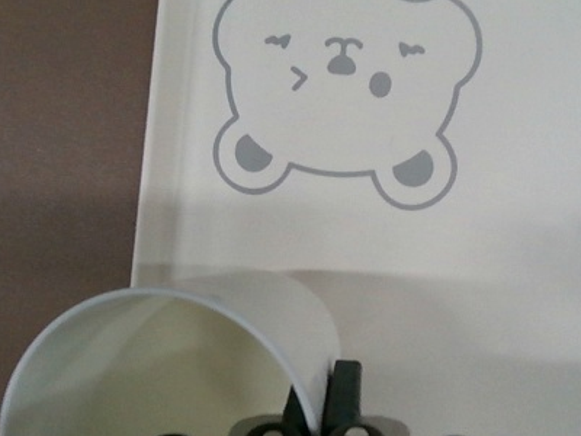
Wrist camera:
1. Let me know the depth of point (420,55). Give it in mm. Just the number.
207
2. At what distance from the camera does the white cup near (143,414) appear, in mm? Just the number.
180
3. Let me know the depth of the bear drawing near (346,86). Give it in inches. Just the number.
8.4
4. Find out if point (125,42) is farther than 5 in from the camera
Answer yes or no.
yes
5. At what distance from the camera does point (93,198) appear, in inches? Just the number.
9.5
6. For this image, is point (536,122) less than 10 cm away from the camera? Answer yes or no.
no
